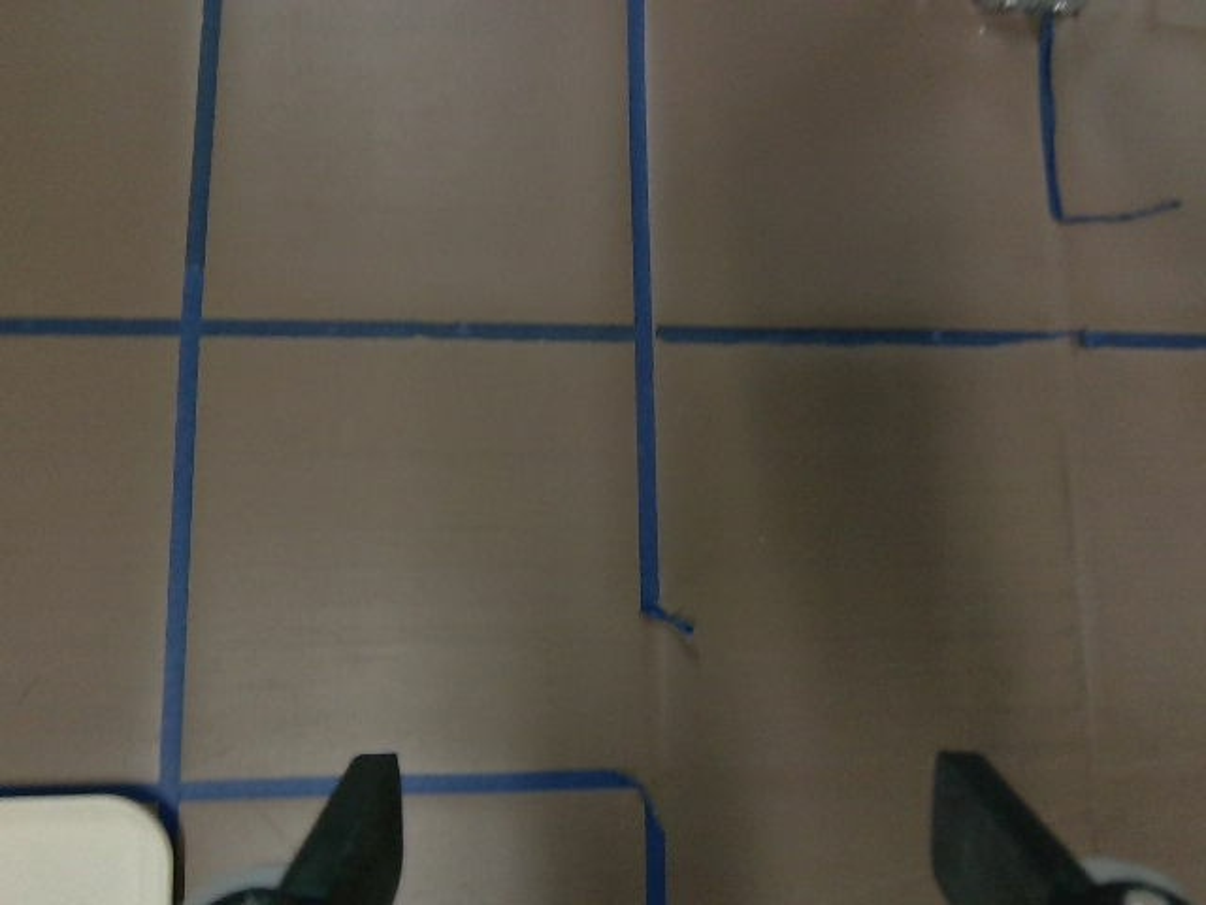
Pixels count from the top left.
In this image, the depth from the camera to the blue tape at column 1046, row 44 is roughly 48 cm.
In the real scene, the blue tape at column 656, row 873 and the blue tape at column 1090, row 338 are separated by 37 cm, point to point.
